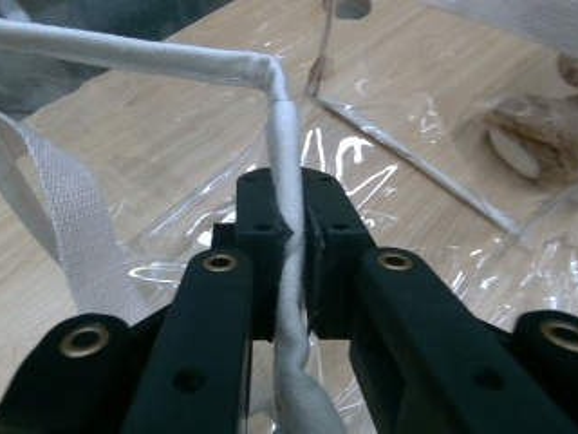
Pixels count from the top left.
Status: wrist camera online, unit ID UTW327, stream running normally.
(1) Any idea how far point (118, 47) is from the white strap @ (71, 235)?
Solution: It comes to 3.0 inches.
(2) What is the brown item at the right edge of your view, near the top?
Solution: It is something brown and fluffy with a pale patch, which looks like part of a plush toy.
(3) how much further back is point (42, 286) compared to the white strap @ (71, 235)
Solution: Point (42, 286) sits 5.1 inches further back.
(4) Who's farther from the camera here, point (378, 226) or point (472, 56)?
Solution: Point (472, 56), it's more distant.
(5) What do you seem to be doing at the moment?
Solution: I seem to be handling a clear plastic bag by gripping its white fabric trim.
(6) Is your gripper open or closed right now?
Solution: My gripper is closed, with its fingertips pinched together around something thin.
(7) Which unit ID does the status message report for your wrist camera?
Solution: The reported unit ID is UTW327.
